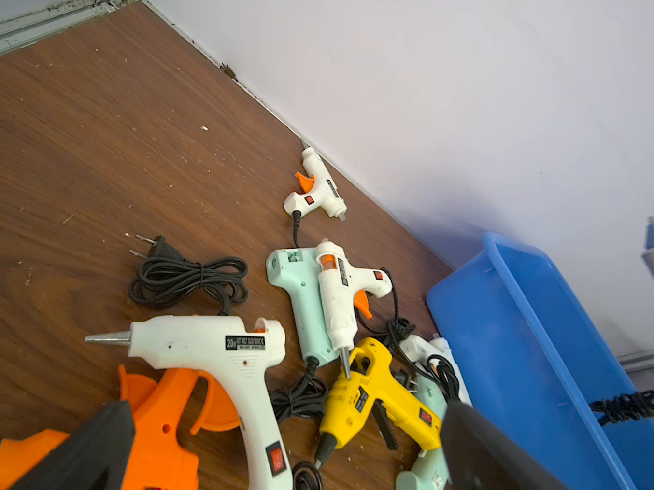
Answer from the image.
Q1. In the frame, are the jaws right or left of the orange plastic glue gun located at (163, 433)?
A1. right

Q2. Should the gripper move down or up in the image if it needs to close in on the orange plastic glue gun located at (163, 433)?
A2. down

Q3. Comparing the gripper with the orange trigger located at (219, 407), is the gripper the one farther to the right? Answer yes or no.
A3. yes

